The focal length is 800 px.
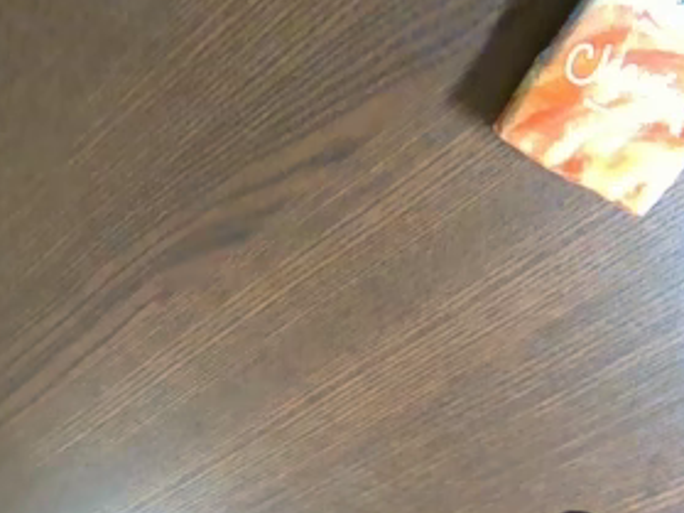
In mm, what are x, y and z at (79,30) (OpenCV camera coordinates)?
(-101, -88, 295)

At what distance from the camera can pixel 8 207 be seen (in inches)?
12.60

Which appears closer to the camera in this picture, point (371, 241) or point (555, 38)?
point (555, 38)

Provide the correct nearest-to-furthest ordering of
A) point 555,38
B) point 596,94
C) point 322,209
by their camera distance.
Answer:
point 596,94, point 555,38, point 322,209

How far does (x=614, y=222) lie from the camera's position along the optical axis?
1.021 feet

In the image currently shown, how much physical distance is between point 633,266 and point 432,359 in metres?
0.079

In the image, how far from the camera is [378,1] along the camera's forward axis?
289 millimetres

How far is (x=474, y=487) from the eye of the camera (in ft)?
1.149

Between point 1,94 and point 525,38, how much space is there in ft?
0.652

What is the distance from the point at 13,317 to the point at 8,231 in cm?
4.1

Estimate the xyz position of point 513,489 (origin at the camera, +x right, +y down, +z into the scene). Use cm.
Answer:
(6.8, 9.6, 34.9)

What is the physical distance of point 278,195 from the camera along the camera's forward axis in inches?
12.34

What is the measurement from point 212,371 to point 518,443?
127mm

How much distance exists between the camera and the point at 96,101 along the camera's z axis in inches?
11.96

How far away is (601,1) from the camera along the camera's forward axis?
0.264 m

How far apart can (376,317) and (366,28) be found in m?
0.112

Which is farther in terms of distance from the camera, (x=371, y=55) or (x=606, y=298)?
(x=606, y=298)

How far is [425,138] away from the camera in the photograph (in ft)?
0.997

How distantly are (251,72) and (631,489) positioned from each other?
222 mm

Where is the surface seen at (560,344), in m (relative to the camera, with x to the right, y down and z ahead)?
(0.080, 0.034, 0.327)

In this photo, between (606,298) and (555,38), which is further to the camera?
(606,298)

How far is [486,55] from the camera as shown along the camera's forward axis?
11.56 inches

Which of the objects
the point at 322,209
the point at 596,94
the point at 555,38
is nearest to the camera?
the point at 596,94
